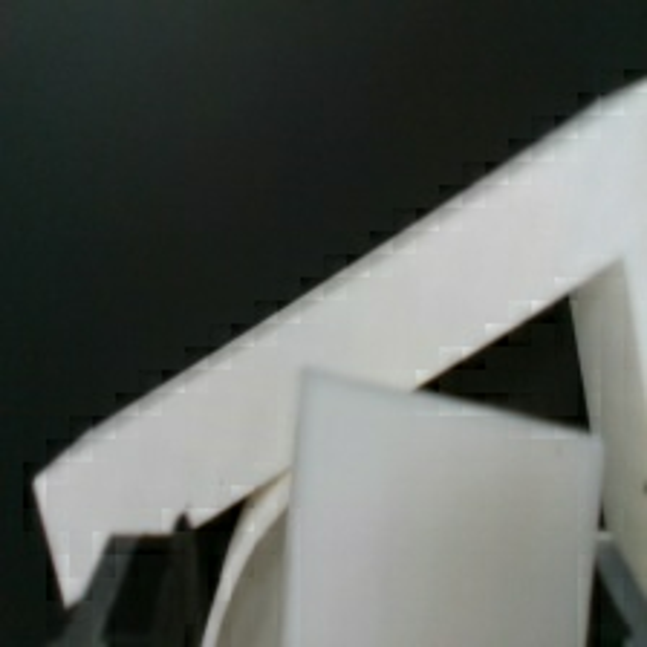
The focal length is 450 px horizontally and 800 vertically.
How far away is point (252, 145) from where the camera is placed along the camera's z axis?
0.466 feet

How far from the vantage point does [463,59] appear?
0.143 m

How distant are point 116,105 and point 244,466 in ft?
0.247

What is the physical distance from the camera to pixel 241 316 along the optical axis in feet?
0.476

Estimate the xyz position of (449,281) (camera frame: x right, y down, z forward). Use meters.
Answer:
(0.031, -0.005, 0.117)

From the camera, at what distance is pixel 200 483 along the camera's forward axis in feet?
0.384

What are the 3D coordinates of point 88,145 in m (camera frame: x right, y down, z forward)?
(-0.073, -0.030, 0.140)

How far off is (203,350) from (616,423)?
12.6 centimetres

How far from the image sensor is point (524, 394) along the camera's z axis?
0.149m

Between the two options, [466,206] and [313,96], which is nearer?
[466,206]

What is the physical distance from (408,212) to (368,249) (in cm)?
1.4

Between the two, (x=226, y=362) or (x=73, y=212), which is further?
(x=73, y=212)

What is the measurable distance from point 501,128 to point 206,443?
104mm

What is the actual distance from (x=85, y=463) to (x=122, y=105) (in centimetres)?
6.2

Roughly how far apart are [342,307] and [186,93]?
6.5cm

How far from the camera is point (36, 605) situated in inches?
5.83

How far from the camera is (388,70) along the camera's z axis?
142 mm

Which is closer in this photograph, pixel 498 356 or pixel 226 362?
pixel 226 362

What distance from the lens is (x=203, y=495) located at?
118 millimetres

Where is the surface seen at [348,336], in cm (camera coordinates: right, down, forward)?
(0.5, 0.3, 11.6)

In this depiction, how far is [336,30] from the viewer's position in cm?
14.1
